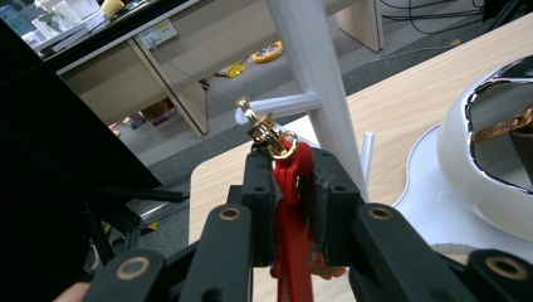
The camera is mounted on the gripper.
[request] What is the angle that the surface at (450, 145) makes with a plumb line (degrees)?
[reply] 22
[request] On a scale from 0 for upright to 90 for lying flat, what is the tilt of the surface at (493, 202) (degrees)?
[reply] 3
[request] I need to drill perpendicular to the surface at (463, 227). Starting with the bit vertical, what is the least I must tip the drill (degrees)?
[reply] 5
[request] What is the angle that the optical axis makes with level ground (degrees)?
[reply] 39
